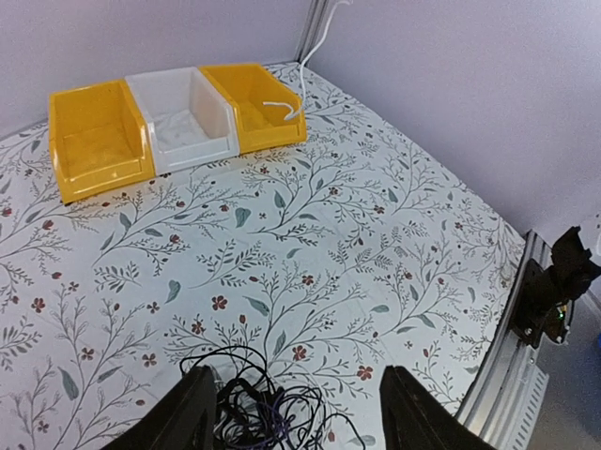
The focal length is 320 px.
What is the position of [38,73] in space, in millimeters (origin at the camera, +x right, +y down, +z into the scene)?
(-426, -242, 367)

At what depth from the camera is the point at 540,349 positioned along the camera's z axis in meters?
0.377

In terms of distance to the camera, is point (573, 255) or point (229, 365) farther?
point (573, 255)

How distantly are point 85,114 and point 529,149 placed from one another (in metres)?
0.808

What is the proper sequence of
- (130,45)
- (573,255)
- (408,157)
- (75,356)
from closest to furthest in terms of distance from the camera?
(75,356), (573,255), (130,45), (408,157)

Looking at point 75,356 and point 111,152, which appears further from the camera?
point 111,152

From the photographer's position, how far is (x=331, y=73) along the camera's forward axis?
787 mm

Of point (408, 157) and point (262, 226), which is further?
point (408, 157)

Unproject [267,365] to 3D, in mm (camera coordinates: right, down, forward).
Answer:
(-29, 139, 286)

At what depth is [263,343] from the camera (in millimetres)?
300

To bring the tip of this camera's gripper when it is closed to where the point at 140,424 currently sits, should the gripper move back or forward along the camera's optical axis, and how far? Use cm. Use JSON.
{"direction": "back", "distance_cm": 3.5}

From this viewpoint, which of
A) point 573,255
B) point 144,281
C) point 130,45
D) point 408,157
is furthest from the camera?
point 408,157

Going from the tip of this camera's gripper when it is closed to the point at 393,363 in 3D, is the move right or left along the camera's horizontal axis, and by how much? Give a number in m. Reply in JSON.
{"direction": "right", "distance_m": 0.106}

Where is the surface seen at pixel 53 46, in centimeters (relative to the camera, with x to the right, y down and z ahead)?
(-39.2, -28.0, 35.7)

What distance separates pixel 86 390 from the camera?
0.217 m

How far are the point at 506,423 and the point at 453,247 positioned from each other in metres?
0.281

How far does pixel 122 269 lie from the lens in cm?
30.4

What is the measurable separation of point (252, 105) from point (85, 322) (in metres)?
0.455

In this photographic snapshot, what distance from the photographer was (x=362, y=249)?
0.415 metres

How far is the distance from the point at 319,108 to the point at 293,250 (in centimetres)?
36.9

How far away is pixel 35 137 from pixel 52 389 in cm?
38.8

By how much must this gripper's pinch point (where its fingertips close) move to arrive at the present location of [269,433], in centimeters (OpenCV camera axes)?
(-2.4, 12.7, 13.3)

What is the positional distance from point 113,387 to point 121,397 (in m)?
0.012

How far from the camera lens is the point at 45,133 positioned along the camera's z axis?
389 mm

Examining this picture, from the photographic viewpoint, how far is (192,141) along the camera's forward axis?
0.458 m

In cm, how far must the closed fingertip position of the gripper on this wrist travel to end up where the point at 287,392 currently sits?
21.2

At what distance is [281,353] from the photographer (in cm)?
29.7
